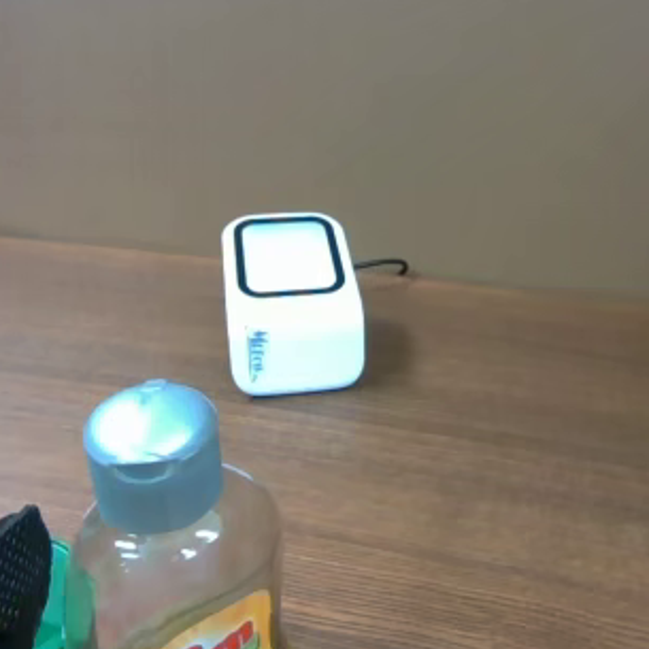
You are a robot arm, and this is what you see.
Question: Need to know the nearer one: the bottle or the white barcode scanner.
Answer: the bottle

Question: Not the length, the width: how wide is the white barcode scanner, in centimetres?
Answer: 8.8 centimeters

